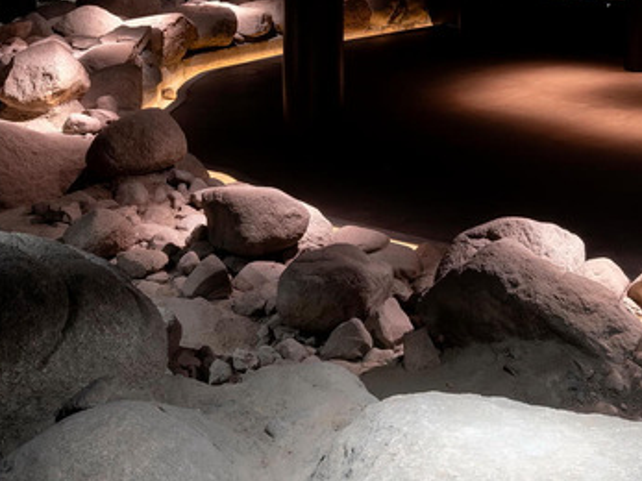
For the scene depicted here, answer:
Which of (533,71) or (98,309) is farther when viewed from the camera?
(533,71)

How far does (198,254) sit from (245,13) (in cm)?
867

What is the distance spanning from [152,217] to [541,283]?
11.0ft

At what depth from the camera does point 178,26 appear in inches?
486

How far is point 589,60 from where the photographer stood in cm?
1380

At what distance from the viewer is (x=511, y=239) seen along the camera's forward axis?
5.22m

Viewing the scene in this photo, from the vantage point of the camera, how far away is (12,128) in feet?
23.2

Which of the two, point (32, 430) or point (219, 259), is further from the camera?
point (219, 259)

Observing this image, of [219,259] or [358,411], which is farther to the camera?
[219,259]

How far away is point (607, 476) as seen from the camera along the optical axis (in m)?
2.02

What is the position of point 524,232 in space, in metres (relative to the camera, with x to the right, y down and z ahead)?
(1.03, -0.04, 5.34)

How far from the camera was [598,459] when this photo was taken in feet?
6.85

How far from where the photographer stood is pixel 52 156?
7.13 m

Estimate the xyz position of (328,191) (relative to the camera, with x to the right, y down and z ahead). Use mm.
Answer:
(63, -376, 8138)

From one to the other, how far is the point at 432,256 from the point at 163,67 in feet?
22.4

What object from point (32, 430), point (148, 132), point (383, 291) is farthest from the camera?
point (148, 132)

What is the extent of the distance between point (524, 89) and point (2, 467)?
1003 cm

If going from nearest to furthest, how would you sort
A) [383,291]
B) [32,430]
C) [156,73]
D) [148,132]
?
[32,430], [383,291], [148,132], [156,73]

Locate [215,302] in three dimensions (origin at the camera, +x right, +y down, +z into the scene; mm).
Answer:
(-499, 291, 5301)

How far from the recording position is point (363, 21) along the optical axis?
51.8 ft

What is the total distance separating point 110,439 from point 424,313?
2.16 m

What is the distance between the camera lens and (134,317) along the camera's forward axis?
3253 millimetres

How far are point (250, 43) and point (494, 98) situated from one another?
429 centimetres
